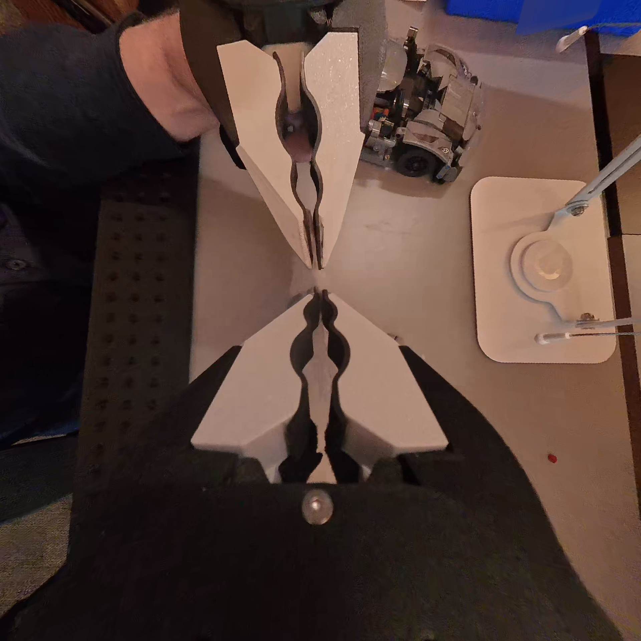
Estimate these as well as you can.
Taking depth into account, the spot at <110, 332> and the spot at <178, 16> are 25.8 centimeters apart.
The z-distance from the camera to the spot at <110, 332> is 27.0 centimeters.
From the camera's viewpoint, the farther of the spot at <165, 290> and the spot at <357, 216> is the spot at <357, 216>.
The straight-line distance between the spot at <419, 45> and the spot at <165, 290> is 44.1 centimeters.
The real-world distance between the spot at <369, 201> and the spot at <357, 216> is approximately 2.4 centimeters.
Comparing how far the spot at <178, 16> and the spot at <369, 201> are from the camera, the nearer is the spot at <178, 16>.
Judging by eye, the spot at <588, 269> is 32.4 centimeters from the camera.
